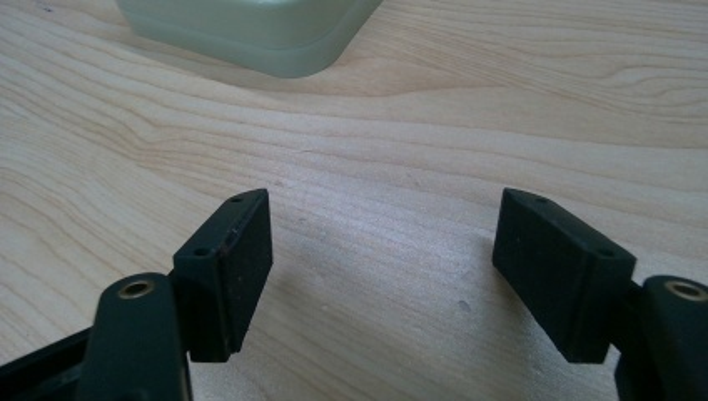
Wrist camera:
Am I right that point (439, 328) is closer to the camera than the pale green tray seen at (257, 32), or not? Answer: Yes
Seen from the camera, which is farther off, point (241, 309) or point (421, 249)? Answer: point (421, 249)
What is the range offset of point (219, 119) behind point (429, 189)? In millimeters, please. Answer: 26
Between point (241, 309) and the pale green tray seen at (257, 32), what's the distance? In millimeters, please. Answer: 109
